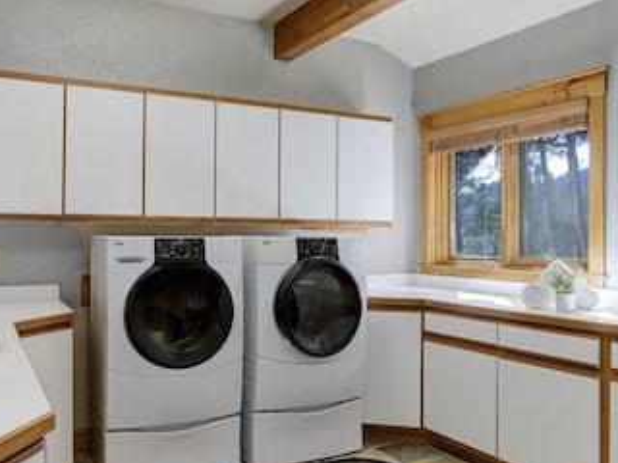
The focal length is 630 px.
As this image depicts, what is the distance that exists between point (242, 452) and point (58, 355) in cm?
110

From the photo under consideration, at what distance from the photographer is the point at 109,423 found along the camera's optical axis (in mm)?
2985

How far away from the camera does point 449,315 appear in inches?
134

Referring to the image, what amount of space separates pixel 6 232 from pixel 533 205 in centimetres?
301

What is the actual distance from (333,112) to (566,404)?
218cm

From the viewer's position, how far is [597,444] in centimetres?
257

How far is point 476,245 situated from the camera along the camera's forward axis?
13.9ft

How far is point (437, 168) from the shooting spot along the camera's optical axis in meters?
4.50

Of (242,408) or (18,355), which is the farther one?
(242,408)

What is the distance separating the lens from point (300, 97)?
4265 mm

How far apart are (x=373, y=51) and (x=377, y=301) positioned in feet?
6.34

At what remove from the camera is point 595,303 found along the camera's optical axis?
306 centimetres

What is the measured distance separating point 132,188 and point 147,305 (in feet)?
2.18

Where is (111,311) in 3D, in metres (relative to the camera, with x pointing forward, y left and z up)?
(2.97, 0.92, -0.38)

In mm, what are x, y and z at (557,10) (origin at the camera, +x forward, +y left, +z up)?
(3470, -1382, 1224)

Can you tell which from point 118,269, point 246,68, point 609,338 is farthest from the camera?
point 246,68

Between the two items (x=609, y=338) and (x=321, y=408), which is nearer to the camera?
(x=609, y=338)

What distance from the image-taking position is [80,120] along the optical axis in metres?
3.25

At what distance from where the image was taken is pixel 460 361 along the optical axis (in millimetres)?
3303

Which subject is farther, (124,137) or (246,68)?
(246,68)

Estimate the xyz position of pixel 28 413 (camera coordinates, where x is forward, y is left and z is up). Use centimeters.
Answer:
(123, 54, -35)

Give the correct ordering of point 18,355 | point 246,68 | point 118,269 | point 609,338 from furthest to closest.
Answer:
point 246,68 > point 118,269 > point 609,338 > point 18,355

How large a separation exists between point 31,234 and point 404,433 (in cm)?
239
